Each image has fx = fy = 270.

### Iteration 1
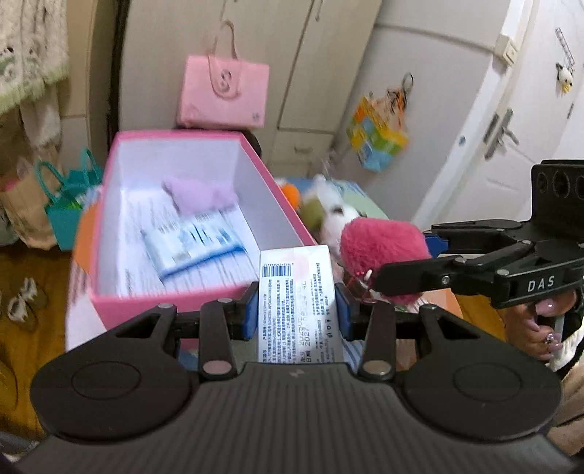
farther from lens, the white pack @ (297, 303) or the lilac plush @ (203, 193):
The lilac plush
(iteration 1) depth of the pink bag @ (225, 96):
88.0 cm
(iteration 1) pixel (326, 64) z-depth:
107.7 cm

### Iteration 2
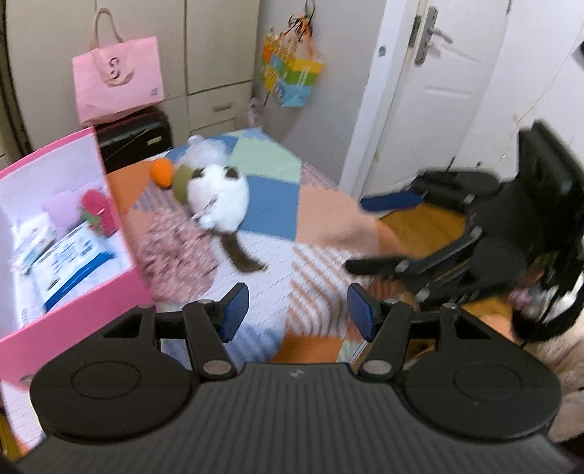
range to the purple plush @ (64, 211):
28.0 cm
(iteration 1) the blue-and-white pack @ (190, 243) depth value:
33.2 cm
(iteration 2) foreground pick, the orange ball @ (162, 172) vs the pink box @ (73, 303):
The pink box
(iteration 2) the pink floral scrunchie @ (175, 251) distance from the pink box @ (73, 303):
14.3 cm
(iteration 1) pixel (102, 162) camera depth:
107.8 cm
